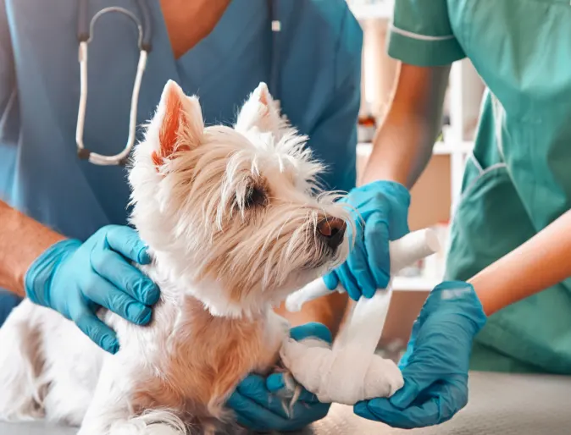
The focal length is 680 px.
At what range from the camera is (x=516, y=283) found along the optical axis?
944 millimetres

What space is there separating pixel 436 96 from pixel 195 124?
2.17 ft

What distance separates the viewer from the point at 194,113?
0.74m

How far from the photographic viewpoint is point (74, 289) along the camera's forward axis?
0.89 metres

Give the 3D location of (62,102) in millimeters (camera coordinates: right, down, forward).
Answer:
(-358, -184, 1094)

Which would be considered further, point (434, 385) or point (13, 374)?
point (13, 374)

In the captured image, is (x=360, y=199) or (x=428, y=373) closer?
(x=428, y=373)

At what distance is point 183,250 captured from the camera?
29.8 inches

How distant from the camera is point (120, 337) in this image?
83 cm

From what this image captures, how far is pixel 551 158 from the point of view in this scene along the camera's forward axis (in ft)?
3.53

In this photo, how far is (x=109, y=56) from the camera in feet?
3.60

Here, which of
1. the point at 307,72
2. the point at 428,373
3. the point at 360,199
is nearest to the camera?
the point at 428,373

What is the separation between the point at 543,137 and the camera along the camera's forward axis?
1.07 metres

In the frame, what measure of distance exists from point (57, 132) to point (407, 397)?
26.9 inches

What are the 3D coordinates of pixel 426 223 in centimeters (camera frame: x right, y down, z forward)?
(57, 2, 274)

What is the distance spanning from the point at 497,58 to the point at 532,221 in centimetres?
29

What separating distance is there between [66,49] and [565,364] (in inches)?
38.0

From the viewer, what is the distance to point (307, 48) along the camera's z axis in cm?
117

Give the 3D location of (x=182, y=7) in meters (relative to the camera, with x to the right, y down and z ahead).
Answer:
(-0.17, -0.36, 1.15)

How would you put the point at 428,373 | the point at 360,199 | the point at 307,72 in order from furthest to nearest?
the point at 307,72, the point at 360,199, the point at 428,373

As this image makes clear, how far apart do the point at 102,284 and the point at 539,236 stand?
600 millimetres

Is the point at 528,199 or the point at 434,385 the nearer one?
the point at 434,385

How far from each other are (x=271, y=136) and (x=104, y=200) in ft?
1.40
